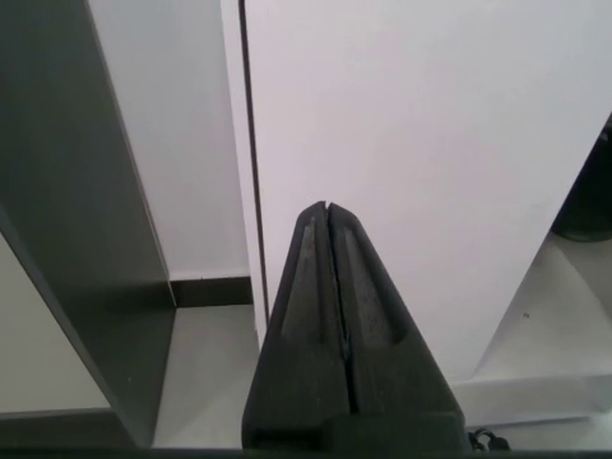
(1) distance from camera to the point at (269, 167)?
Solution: around 13.1 in
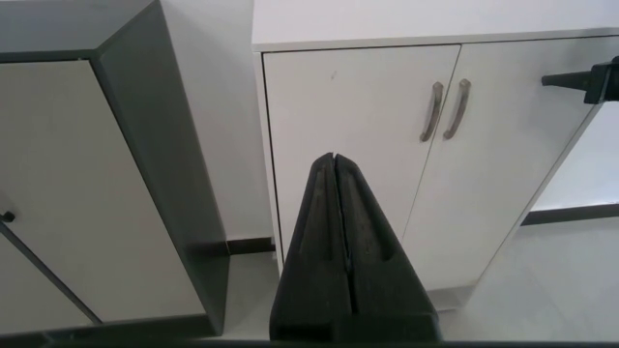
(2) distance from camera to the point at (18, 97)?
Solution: around 16.1 in
